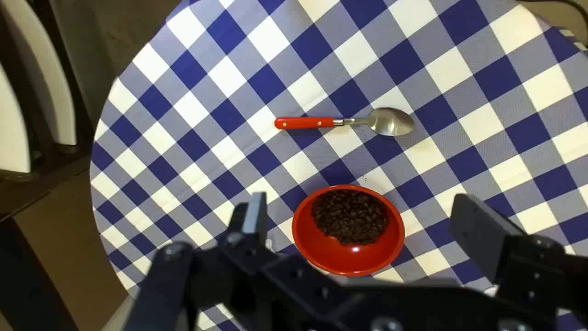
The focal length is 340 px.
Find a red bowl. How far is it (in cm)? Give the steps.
Pixel: (350, 260)
Edge pixels: (292, 219), (403, 240)
Size in pixels = sqrt((403 - 292)^2 + (240 - 219)^2) = 113 px
Actual size ≈ 16.5 cm
Depth = focal length * actual size / size in pixels = 340 * 16.5 / 113 = 49.6 cm
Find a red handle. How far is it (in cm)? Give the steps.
Pixel: (286, 123)
Edge pixels: (274, 123), (333, 123)
Size in pixels = 333 - 274 = 59 px
Actual size ≈ 8.4 cm
Depth = focal length * actual size / size in pixels = 340 * 8.4 / 59 = 48.4 cm
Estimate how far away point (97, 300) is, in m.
1.27
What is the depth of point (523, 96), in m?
0.42
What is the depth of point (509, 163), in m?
0.46
